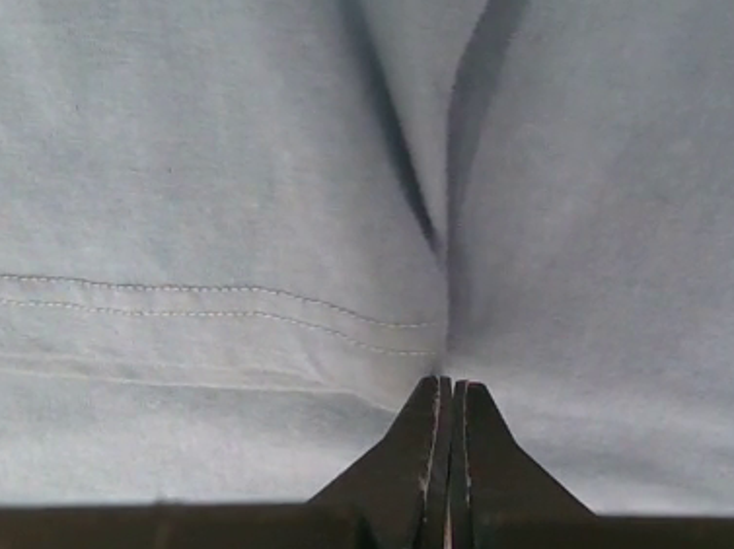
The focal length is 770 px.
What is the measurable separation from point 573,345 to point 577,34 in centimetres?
6.3

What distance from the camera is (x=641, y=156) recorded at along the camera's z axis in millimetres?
128

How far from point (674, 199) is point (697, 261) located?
0.047 ft

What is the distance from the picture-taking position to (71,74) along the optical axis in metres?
0.14

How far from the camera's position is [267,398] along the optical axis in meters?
0.18

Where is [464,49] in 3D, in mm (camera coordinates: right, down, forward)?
(16, -36, 124)

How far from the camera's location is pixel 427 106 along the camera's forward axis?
5.14 inches

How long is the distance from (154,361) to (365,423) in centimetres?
4.9

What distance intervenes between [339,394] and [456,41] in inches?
3.26

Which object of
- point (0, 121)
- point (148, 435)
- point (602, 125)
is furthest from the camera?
point (148, 435)

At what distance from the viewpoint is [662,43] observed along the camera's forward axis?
0.387 feet

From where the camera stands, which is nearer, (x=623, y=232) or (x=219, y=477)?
(x=623, y=232)

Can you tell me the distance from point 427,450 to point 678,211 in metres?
0.07

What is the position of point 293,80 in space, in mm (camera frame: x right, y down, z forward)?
(-12, -33, 134)

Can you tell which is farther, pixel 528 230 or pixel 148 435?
pixel 148 435

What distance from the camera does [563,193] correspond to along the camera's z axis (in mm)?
135

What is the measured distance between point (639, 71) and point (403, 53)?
3.9 centimetres

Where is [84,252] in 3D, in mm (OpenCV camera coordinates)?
(-57, -4, 164)

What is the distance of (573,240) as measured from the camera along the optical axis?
0.14 metres

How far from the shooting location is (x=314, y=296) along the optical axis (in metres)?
0.16

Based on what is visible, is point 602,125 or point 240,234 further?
point 240,234

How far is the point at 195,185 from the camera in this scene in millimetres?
150

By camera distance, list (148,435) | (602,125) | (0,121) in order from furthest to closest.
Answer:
(148,435), (0,121), (602,125)
